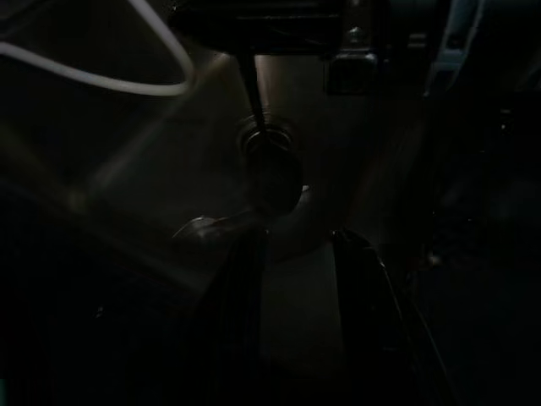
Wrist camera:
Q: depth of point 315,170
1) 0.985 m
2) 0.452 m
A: 2
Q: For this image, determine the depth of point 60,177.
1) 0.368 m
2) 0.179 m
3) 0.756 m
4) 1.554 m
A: 1
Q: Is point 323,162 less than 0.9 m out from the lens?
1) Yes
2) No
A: 1
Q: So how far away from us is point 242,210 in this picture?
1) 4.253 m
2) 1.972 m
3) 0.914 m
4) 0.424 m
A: 4
